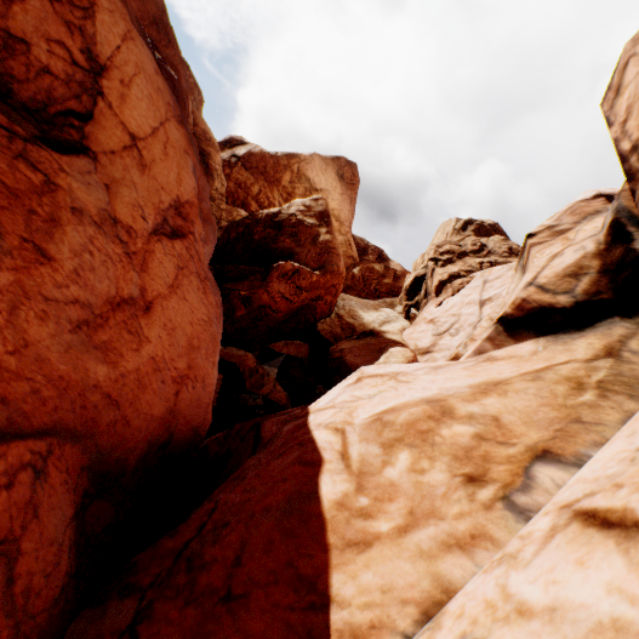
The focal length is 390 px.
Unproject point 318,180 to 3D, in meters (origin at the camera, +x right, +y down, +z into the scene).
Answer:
(-0.09, -15.98, 43.61)

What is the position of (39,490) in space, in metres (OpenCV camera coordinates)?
(-3.80, 2.31, 5.44)

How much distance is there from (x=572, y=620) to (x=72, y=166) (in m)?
9.95

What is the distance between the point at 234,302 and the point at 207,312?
14.0 m

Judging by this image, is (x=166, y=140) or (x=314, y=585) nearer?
(x=314, y=585)

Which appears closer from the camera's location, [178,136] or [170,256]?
[170,256]

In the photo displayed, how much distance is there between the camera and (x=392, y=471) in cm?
597

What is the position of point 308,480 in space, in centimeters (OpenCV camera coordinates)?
(-16, 251, 618)

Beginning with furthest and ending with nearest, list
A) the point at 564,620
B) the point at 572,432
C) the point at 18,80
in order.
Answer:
the point at 18,80
the point at 572,432
the point at 564,620

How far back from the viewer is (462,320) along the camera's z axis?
26.0 metres

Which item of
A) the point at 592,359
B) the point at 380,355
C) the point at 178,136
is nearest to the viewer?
the point at 592,359

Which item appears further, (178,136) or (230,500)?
(178,136)

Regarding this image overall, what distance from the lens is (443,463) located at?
231 inches

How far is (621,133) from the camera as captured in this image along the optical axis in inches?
294

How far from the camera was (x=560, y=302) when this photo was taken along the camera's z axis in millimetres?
8002

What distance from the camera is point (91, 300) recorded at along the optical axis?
725cm

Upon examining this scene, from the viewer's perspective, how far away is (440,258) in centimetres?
3316

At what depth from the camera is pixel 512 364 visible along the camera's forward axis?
7.64m

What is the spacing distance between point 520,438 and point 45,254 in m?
8.08

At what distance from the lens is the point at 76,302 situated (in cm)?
689

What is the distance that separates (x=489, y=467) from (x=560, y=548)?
2.32m

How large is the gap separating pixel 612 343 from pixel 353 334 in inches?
1031

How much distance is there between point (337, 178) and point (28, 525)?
154 ft
